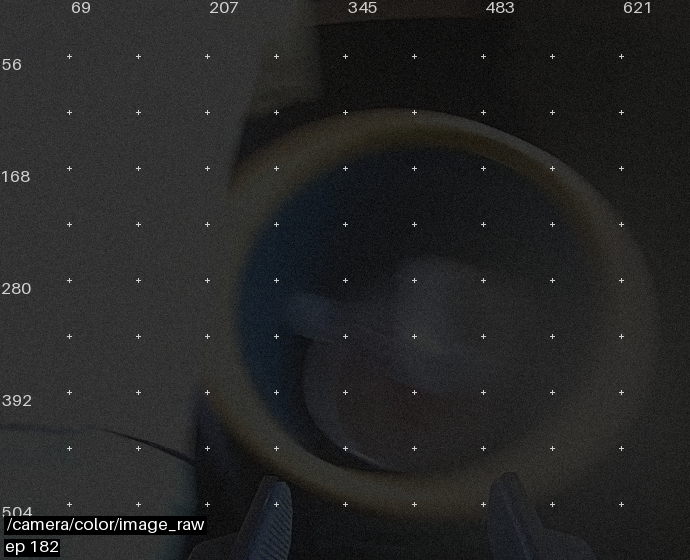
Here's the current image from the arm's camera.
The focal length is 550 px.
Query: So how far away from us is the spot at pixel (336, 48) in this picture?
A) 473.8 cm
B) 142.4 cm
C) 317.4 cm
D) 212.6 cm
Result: B) 142.4 cm
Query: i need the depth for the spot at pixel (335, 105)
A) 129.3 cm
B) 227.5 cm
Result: A) 129.3 cm
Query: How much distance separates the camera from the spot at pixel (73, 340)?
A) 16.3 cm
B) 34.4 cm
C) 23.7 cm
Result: C) 23.7 cm
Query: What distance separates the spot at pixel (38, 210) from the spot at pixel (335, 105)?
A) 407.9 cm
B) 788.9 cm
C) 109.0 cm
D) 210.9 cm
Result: C) 109.0 cm
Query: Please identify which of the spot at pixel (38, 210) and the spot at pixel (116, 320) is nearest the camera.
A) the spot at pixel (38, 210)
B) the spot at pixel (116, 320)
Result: B) the spot at pixel (116, 320)
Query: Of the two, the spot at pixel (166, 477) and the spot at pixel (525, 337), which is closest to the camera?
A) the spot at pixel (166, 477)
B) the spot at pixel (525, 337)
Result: A) the spot at pixel (166, 477)
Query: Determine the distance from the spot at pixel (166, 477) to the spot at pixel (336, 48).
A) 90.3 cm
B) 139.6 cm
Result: B) 139.6 cm
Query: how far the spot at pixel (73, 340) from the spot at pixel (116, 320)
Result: 2.3 cm
